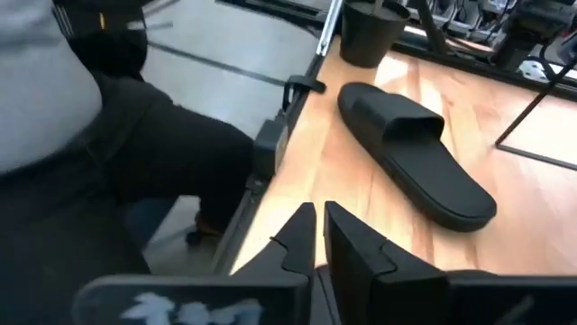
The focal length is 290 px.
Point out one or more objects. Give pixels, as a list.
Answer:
- person (81, 117)

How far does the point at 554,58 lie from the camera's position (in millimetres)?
527

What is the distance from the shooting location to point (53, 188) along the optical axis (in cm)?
44.2

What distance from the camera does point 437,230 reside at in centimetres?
31.2

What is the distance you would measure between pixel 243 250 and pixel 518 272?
27.5 cm

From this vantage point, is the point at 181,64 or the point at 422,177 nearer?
the point at 422,177

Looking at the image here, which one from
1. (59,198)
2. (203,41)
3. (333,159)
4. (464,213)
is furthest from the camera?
(203,41)

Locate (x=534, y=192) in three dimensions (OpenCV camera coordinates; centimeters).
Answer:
(31.3, 3.7, 36.9)

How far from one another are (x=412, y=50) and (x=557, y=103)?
28.3 cm

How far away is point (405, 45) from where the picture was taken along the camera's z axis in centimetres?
56.7

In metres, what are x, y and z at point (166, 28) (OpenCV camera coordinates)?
(-0.880, -0.952, 2.030)

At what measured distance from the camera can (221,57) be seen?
183.8cm

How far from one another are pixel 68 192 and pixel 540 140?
0.749 meters

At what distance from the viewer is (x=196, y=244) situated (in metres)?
0.926

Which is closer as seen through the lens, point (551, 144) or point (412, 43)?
point (551, 144)

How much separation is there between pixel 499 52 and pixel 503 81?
56 millimetres

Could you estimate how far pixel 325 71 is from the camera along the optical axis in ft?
1.607

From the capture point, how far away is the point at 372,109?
0.354 m
